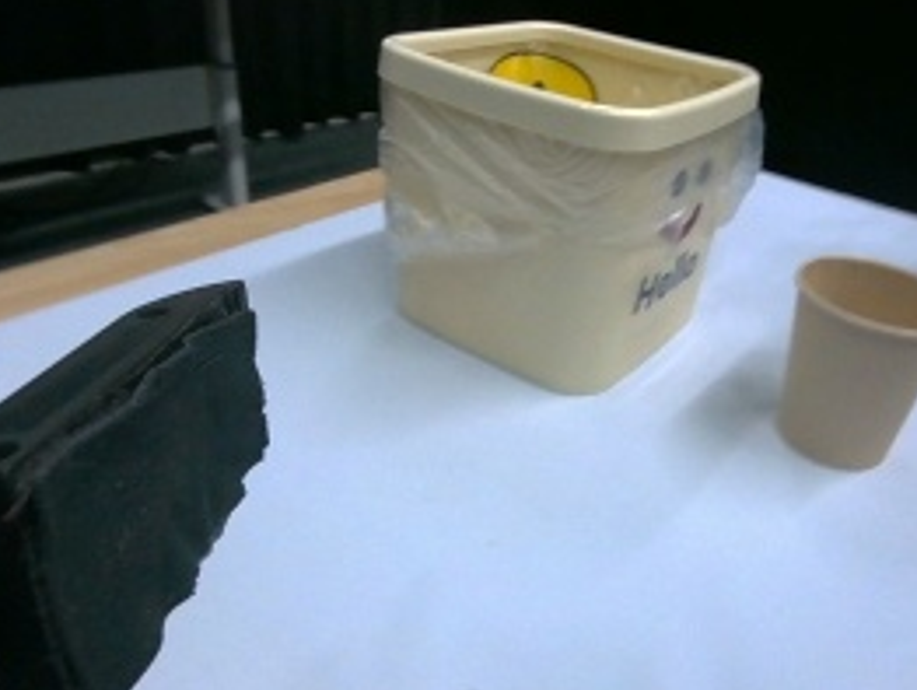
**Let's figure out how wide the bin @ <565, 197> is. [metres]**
Roughly 0.181 m

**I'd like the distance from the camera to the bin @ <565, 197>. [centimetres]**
Roughly 34.0 cm

